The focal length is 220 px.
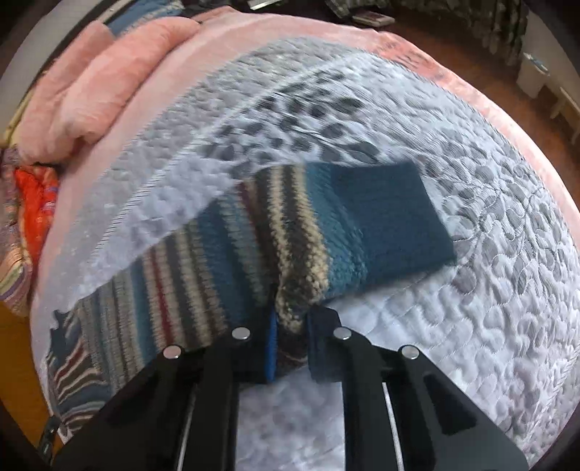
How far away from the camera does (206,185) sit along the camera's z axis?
198 millimetres

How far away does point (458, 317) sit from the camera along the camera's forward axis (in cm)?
11.3

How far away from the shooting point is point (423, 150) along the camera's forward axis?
0.502 ft

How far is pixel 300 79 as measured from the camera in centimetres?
21.4

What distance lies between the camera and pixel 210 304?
0.16 meters

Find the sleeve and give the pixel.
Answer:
(290, 232)

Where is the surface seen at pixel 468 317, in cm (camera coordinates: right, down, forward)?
(12.3, 5.5, 11.0)

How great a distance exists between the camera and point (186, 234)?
185 mm

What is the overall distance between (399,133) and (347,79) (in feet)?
0.32

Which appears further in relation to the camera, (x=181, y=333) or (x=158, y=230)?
(x=158, y=230)

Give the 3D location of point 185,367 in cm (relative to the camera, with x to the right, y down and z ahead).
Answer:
(-3.7, 4.6, 6.3)

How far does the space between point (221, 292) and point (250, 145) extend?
136 millimetres

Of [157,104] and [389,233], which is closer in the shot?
[389,233]

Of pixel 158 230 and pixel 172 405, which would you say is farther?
pixel 158 230

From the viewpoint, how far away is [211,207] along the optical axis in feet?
0.61

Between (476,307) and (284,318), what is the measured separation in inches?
5.25

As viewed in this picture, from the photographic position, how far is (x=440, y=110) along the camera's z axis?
0.527 feet

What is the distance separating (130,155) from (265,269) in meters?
0.31
